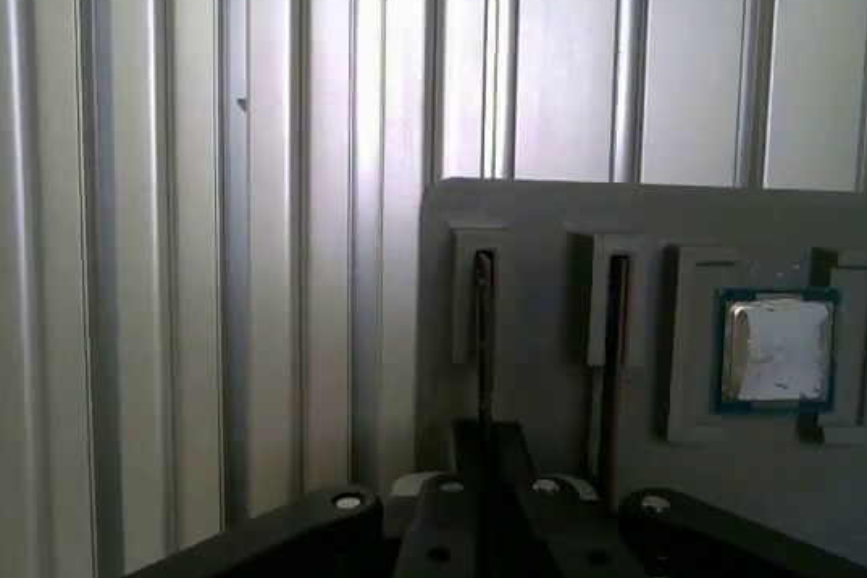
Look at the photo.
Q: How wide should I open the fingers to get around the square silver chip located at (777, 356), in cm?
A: ~3.2 cm
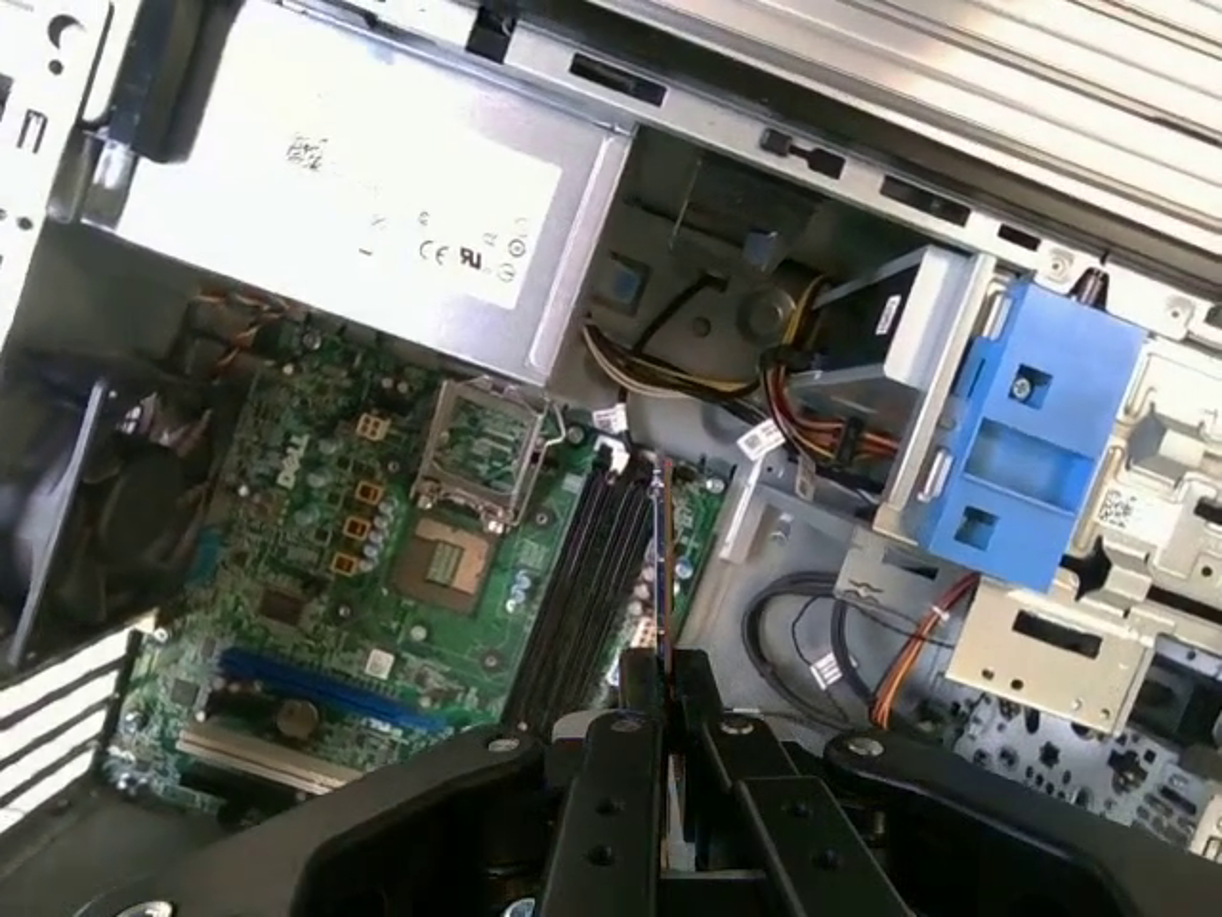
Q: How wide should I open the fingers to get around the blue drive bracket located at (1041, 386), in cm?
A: ~4.2 cm
